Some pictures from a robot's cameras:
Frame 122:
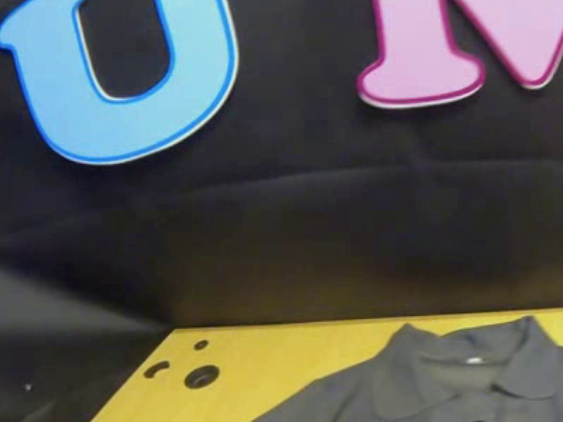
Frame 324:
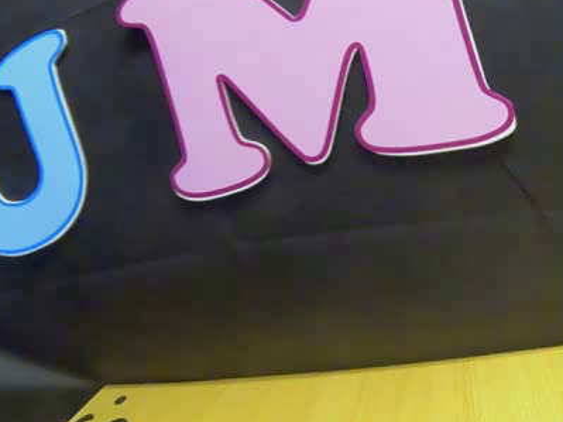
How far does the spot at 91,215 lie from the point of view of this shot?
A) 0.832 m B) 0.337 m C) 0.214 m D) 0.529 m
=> D
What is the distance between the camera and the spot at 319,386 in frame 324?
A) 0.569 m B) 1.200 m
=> A
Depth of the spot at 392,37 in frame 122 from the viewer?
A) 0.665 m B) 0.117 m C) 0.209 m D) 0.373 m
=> D
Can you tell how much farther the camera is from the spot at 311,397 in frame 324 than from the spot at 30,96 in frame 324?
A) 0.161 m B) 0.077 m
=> B
